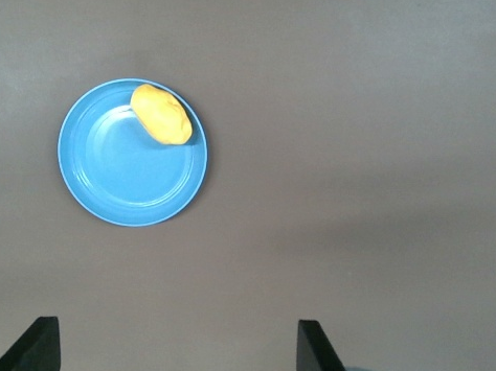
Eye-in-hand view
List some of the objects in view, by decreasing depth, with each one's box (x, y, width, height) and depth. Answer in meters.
1. blue plate: [58, 78, 149, 149], 0.554 m
2. yellow potato-shaped object: [131, 84, 62, 60], 0.497 m

